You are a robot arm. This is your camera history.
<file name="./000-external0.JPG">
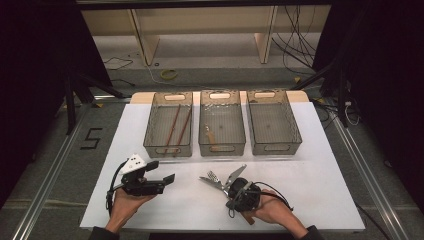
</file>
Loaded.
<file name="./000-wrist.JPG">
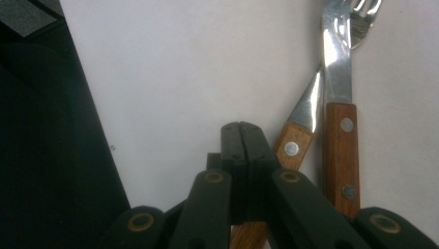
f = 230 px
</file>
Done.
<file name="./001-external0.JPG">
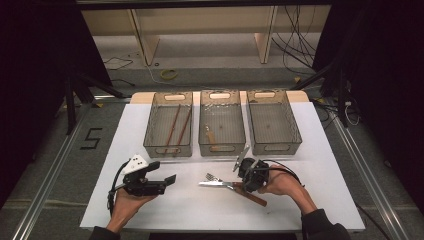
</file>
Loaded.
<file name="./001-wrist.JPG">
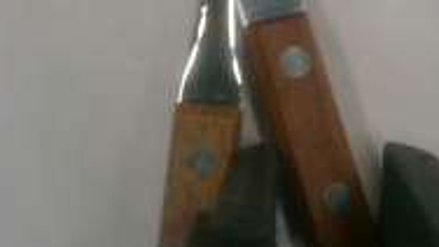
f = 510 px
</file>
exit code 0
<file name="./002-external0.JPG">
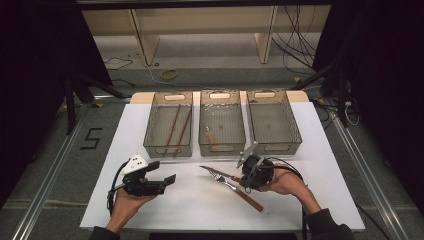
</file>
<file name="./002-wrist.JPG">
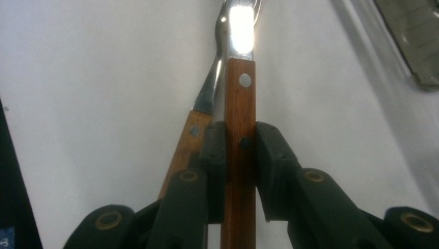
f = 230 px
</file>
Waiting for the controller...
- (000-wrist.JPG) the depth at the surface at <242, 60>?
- 0.12 metres
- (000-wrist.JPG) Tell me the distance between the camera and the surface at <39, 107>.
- 0.14 metres
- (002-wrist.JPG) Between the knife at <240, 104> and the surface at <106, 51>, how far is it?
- 0.11 metres
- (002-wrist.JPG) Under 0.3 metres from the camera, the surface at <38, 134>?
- Yes
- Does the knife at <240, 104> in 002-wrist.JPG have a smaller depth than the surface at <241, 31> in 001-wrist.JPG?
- Yes
